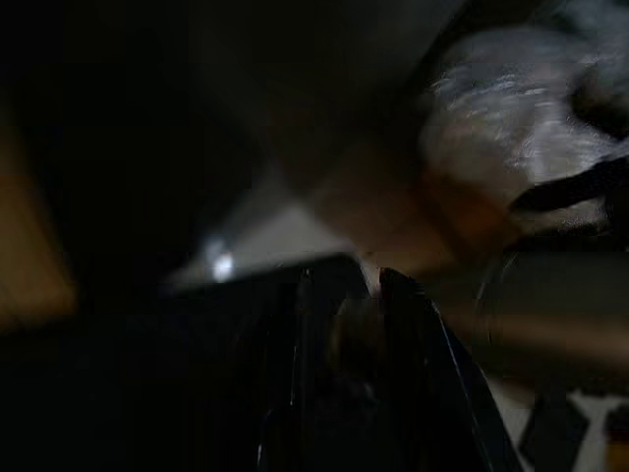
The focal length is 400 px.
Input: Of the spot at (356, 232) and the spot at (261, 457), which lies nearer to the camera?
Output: The spot at (261, 457).
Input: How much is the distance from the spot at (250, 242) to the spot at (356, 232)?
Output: 8.8 inches.
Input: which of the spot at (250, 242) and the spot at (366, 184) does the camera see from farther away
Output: The spot at (366, 184).
